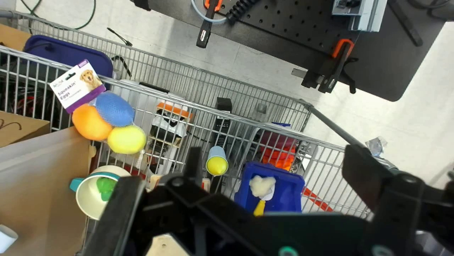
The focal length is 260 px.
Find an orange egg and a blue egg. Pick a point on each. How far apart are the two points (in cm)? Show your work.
Orange egg: at (93, 128), depth: about 54.5 cm
Blue egg: at (114, 108), depth: about 53.4 cm
Gap in the image plane: about 6.2 cm
Depth gap = 54.5 - 53.4 = 1.1 cm
Total distance = sqrt(gap in the image plane^2 + depth gap^2) = sqrt(6.2^2 + 1.1^2) = 6.3 cm
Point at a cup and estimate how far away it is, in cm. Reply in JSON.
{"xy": [92, 204], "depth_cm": 62.5}
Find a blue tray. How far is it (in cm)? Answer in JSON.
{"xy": [284, 202], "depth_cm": 63.9}
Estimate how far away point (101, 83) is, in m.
0.559
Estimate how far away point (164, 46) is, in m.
1.224
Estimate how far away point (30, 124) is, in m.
0.563
